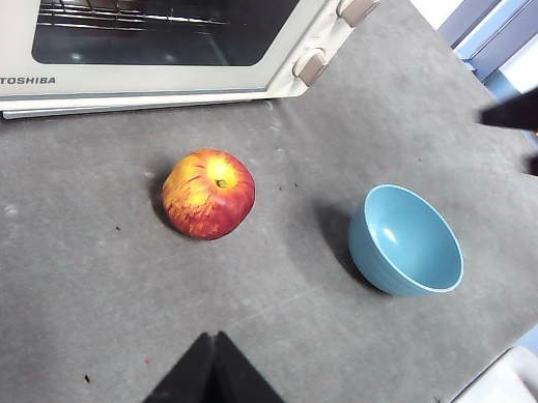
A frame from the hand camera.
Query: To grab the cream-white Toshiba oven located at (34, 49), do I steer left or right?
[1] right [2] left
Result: [2]
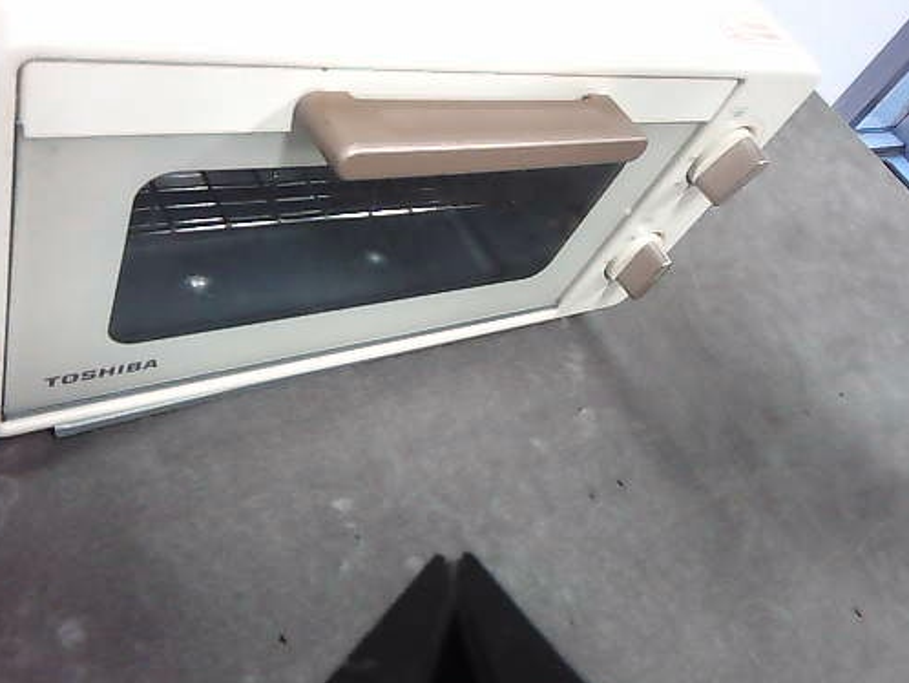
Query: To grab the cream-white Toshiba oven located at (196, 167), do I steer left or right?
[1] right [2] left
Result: [2]
